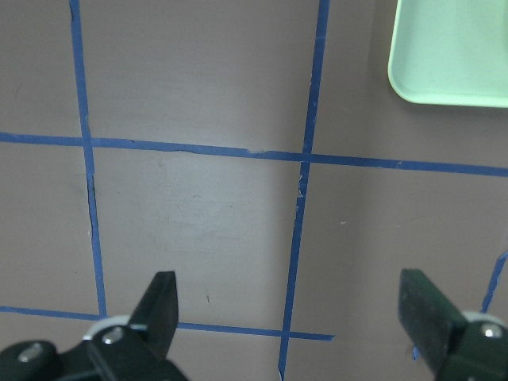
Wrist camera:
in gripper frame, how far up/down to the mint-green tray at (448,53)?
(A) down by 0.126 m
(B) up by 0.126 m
B
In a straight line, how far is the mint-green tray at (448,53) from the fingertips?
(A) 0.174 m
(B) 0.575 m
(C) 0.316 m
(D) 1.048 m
C
